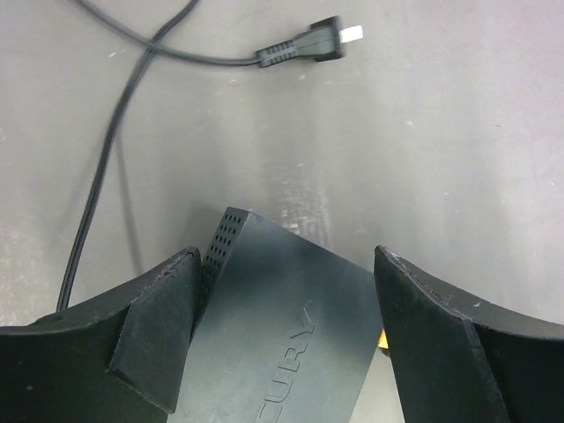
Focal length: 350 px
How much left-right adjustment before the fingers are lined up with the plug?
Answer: right 1.6 cm
